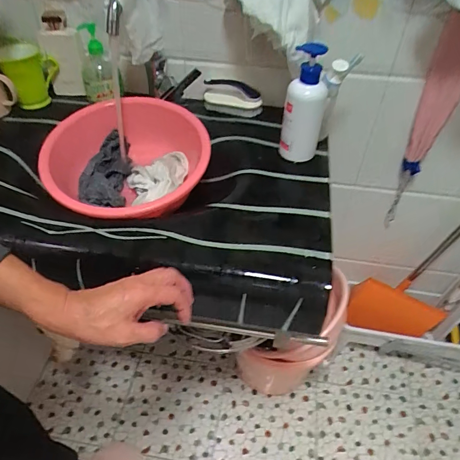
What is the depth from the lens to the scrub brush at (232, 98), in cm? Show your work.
Edges: (203, 93), (262, 104)
Actual size across the line of sight ≈ 13.4 cm
Size in the image = sqrt((262 - 203)^2 + (104 - 93)^2) = 60 px
Focal length ≈ 380 px
Depth = focal length * actual size / size in the image = 380 * 13.4 / 60 = 84.9 cm
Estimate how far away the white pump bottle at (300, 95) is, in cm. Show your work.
Edges: (317, 42), (294, 163)
Actual size across the line of sight ≈ 22.7 cm
Size in the image = sqrt((317 - 294)^2 + (163 - 42)^2) = 123 px
Depth = focal length * actual size / size in the image = 380 * 22.7 / 123 = 70.1 cm
